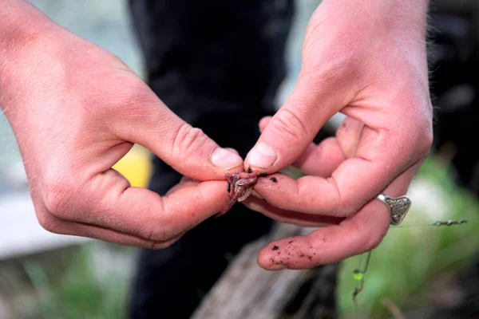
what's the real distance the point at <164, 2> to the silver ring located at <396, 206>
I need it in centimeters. roughly 19.7 cm
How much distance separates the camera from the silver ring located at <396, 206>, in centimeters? roughly 31.6 cm
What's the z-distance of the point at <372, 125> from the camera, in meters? roughly 0.293 m
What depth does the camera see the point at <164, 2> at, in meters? roughly 0.424 m
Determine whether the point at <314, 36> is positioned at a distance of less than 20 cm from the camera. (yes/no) no
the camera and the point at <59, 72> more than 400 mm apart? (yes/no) no
